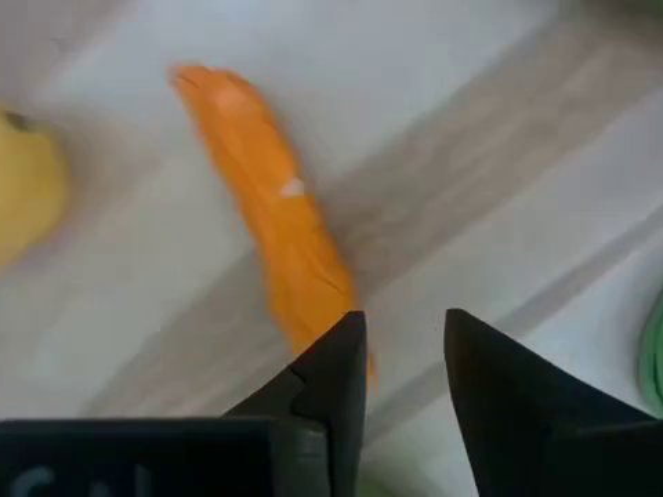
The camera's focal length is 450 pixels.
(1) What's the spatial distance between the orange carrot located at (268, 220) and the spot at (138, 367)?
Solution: 10.0 cm
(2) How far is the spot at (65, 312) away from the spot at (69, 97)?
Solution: 8.5 cm
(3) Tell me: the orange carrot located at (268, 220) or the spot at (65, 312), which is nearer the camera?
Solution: the orange carrot located at (268, 220)
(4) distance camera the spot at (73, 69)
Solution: 15.9 cm
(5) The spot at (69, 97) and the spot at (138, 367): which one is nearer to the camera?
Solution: the spot at (69, 97)
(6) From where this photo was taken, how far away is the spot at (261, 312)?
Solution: 19.0 cm
